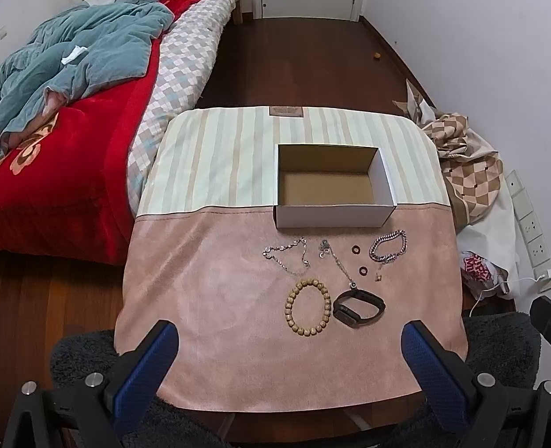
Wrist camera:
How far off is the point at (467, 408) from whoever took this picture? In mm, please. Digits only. 51
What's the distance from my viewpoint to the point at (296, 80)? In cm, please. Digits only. 138.1
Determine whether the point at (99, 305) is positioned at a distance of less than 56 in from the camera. yes
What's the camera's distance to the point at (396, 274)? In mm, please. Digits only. 397
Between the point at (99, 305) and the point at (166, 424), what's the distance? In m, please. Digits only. 0.756
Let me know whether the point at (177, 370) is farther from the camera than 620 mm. no
